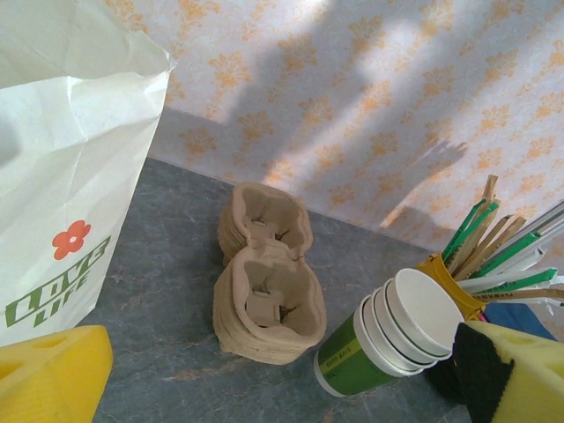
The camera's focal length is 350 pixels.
Question: Depth estimate for the bag at pixel (62, 159), please.
1: 3.2 inches
2: 5.7 inches
3: 1.8 inches
4: 10.3 inches
Answer: 2

Question: Find the real distance, not the image one, between the bag at pixel (62, 159) and the trays at pixel (264, 282).
1: 10.8 inches
2: 17.5 inches
Answer: 1

Question: Is the surface at (45, 393) farther from the camera than the trays at pixel (264, 282), or is it the other way around?
1: the trays at pixel (264, 282)
2: the surface at (45, 393)
Answer: 1

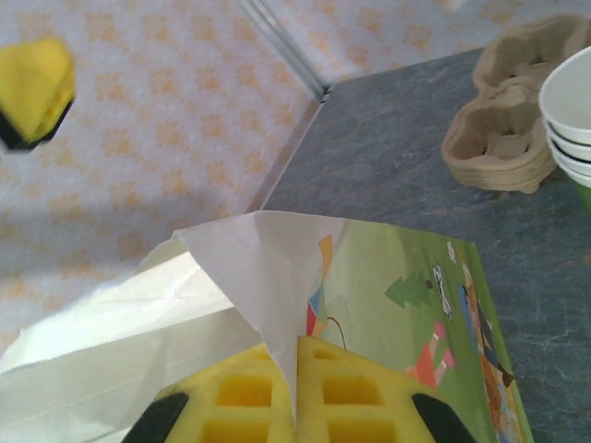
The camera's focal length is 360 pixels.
Question: Depth estimate for the surface at (242, 33), please.
1: 17.8 inches
2: 30.2 inches
Answer: 2

Question: Find the real distance, not the image one, between the surface at (576, 310) and the surface at (568, 265).
1: 1.1 inches
2: 1.7 inches
3: 2.8 inches
Answer: 2

Question: Is the surface at (409, 404) farther from the camera than the surface at (568, 265), or is it the other way around?
1: the surface at (409, 404)
2: the surface at (568, 265)
Answer: 2

